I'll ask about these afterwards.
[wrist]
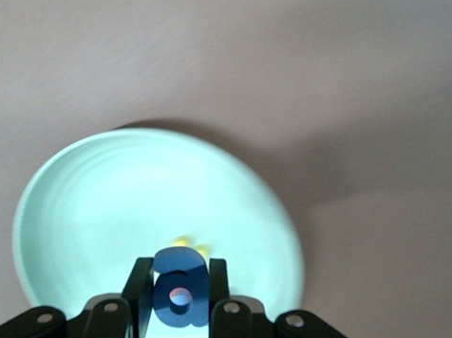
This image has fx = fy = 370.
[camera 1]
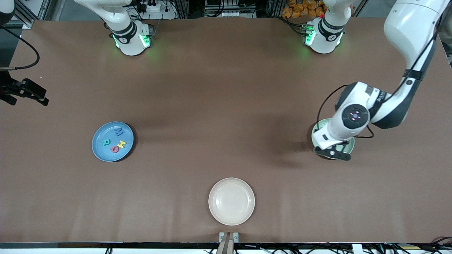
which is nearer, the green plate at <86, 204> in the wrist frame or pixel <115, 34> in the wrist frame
Pixel <115, 34> in the wrist frame
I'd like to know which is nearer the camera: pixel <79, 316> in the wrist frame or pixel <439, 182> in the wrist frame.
Pixel <79, 316> in the wrist frame
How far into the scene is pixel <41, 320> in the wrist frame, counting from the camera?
0.106 metres
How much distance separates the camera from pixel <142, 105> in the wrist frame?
0.241 metres
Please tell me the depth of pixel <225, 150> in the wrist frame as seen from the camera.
0.244 metres
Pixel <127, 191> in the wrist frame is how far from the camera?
0.258 metres
